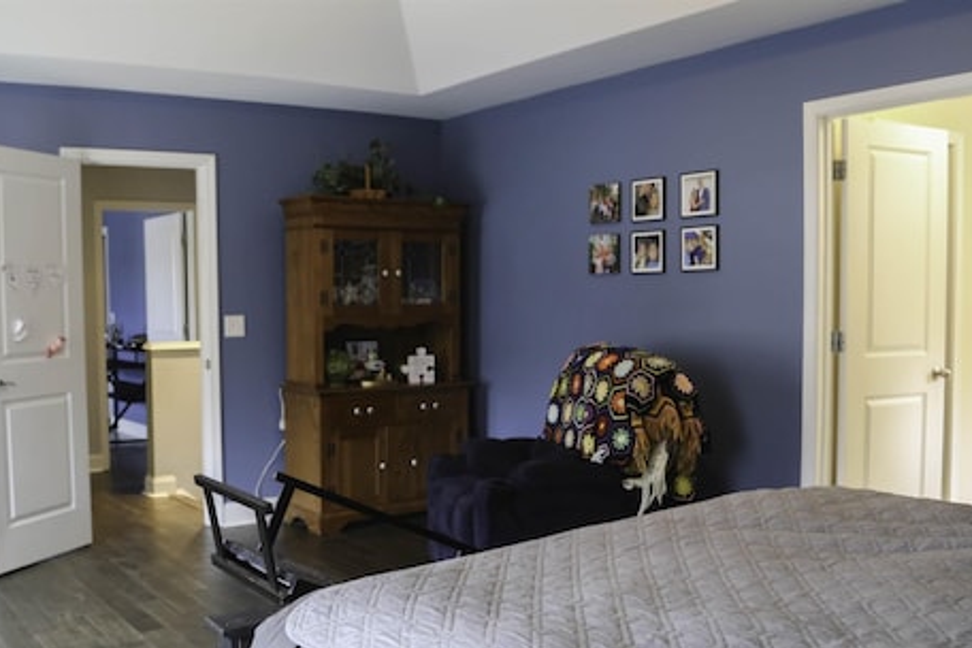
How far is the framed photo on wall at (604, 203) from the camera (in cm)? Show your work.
Endpoints: (604, 182), (604, 224)
Real size ≈ 21.5 cm
Size in pixels = 224 − 182 = 42 px
Focal length ≈ 1130 px
Depth = focal length × real size / size in pixels = 1130 × 21.5 / 42 = 578.5 cm
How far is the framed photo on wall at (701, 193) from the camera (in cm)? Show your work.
Endpoints: (698, 171), (698, 217)
Real size ≈ 21.6 cm
Size in pixels = 217 − 171 = 46 px
Depth = focal length × real size / size in pixels = 1130 × 21.6 / 46 = 530.6 cm
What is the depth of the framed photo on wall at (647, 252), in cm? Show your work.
Endpoints: (647, 230), (647, 274)
Real size ≈ 21.6 cm
Size in pixels = 274 − 230 = 44 px
Depth = focal length × real size / size in pixels = 1130 × 21.6 / 44 = 554.7 cm
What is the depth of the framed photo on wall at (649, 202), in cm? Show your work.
Endpoints: (648, 177), (647, 222)
Real size ≈ 21.6 cm
Size in pixels = √((648 − 647)² + (222 − 177)²) = 45 px
Depth = focal length × real size / size in pixels = 1130 × 21.6 / 45 = 542.4 cm
